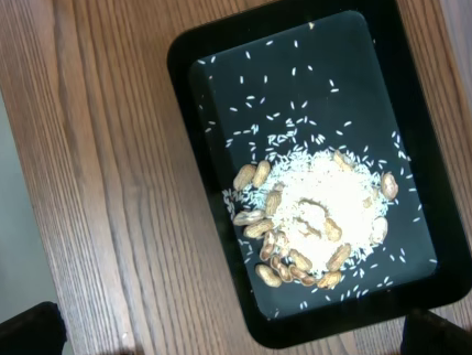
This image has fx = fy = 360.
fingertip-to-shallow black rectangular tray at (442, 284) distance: 287 millimeters
